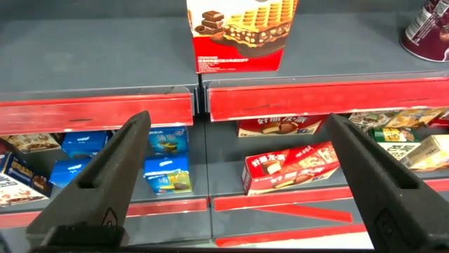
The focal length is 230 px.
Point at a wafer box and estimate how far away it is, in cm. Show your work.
Location: (241, 35)
Edges: (192, 36), (287, 36)
Span in the image = 287 - 192 = 95 px
Actual span ≈ 9.5 cm
Distance = focal length * actual span / span in the image = 230 * 9.5 / 95 = 23.0 cm
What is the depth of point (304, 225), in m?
0.860
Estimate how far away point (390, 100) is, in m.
0.276
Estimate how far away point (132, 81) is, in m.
0.272
